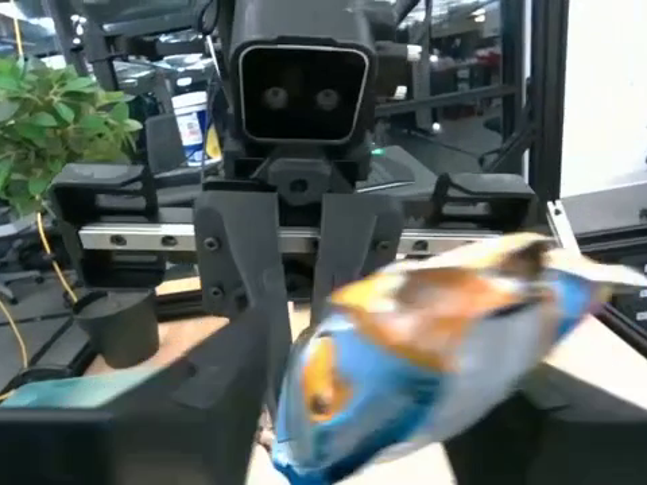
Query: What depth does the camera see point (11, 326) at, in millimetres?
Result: 2800 millimetres
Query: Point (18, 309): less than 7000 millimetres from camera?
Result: Yes
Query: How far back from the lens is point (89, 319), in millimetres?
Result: 571 millimetres
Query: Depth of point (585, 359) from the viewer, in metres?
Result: 0.515 metres
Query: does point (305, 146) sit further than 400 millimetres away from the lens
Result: No
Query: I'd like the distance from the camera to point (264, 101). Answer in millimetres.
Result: 160 millimetres
